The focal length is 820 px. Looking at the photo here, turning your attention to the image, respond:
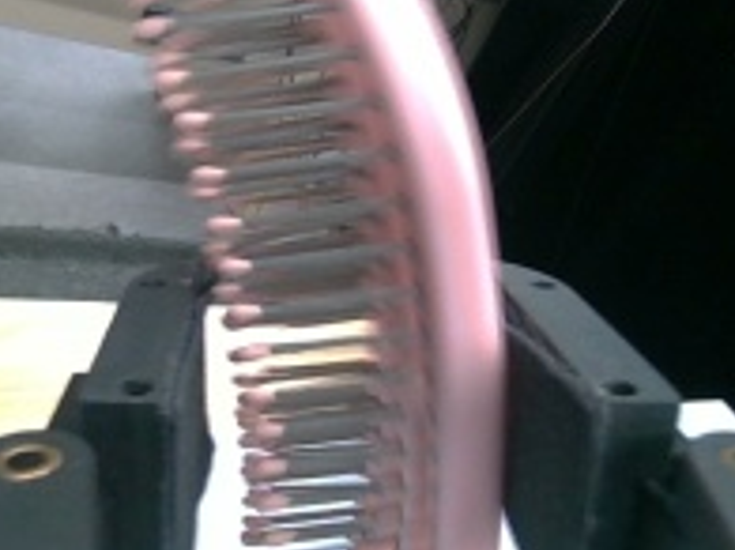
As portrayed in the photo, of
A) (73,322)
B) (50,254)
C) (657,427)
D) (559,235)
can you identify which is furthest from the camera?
(559,235)

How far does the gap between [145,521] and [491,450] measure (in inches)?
1.44

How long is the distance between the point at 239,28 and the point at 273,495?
0.176 feet

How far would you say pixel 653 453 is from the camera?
78mm

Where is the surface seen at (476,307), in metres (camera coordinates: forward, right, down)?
(0.086, 0.011, 0.003)

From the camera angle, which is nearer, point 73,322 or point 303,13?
point 303,13

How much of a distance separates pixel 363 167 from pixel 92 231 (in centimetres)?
144.6

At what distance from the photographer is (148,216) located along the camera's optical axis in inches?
62.00

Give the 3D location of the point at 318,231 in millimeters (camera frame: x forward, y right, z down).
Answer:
(92, -6, -5)

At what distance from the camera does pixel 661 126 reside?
1461 mm

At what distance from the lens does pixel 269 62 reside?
91 millimetres

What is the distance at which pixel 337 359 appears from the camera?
93mm

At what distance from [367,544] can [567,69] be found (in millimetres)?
1331

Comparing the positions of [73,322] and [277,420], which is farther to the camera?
[73,322]

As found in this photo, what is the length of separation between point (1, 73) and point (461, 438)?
1911 millimetres

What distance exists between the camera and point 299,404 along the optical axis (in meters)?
0.093

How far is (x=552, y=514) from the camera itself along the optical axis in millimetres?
85

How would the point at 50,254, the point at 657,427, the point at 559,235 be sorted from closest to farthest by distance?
1. the point at 657,427
2. the point at 50,254
3. the point at 559,235

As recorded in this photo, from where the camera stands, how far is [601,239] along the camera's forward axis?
1517 millimetres

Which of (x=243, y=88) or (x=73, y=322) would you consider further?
(x=73, y=322)

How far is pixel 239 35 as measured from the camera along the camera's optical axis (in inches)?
3.58

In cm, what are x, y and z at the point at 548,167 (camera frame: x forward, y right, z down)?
(144.6, 30.0, -18.2)

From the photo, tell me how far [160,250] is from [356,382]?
4.794 feet
